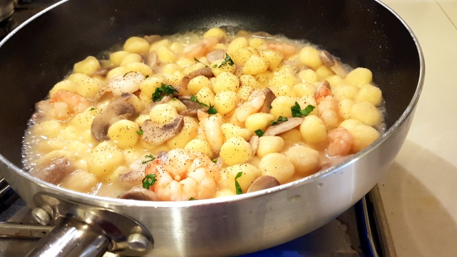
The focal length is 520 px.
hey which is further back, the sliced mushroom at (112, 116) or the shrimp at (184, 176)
the sliced mushroom
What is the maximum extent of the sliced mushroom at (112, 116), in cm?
approx. 4.1 centimeters
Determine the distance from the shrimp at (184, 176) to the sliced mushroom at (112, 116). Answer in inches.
approx. 3.4 inches
